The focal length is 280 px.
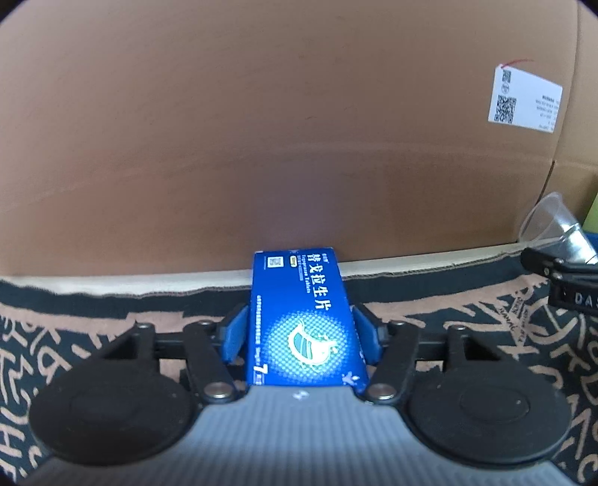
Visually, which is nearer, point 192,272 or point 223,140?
point 223,140

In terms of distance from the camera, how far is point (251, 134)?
13.6 cm

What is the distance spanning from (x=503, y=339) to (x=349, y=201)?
14.2cm

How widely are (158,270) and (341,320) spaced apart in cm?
14.8

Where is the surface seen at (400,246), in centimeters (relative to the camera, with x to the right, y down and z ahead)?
(7.4, 0.3, 20.0)

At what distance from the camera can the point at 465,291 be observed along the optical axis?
177 millimetres

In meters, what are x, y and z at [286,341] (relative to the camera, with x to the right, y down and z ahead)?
(-0.006, 0.042, 0.112)

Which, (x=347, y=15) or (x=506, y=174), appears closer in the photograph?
(x=347, y=15)

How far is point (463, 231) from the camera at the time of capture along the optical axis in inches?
7.74

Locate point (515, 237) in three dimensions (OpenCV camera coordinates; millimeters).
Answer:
(208, -5, 211)

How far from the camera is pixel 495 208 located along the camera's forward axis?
0.183m

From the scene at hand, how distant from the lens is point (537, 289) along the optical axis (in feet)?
0.553

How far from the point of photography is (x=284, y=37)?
0.338 ft

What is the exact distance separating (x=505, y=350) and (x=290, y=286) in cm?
14.7

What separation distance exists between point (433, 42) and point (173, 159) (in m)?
0.155

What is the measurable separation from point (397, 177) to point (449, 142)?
4.1cm

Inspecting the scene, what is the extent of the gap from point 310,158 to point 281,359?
0.103 meters

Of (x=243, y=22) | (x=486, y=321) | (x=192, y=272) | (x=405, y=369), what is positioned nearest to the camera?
(x=405, y=369)

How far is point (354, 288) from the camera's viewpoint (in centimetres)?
18.5

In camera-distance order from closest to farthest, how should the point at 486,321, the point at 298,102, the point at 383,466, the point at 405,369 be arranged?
the point at 383,466 → the point at 405,369 → the point at 298,102 → the point at 486,321

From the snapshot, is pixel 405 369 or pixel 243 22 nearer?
pixel 405 369

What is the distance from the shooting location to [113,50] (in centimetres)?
9.1

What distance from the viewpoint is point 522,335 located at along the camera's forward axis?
14.1cm
